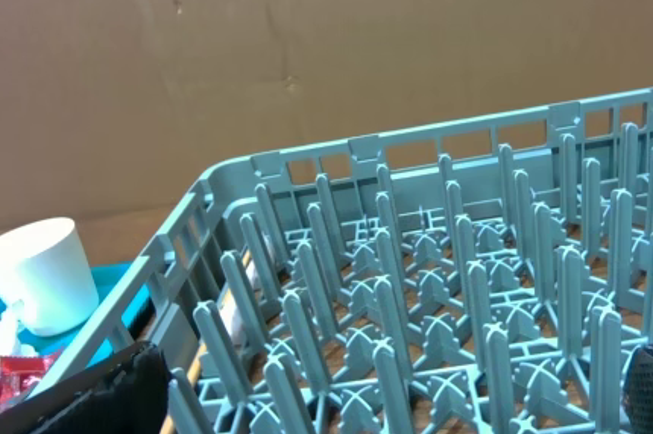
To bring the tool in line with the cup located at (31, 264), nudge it left.
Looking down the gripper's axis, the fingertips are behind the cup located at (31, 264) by 25.2 centimetres.
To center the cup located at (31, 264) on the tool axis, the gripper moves 29.1 centimetres left and 14.3 centimetres down.
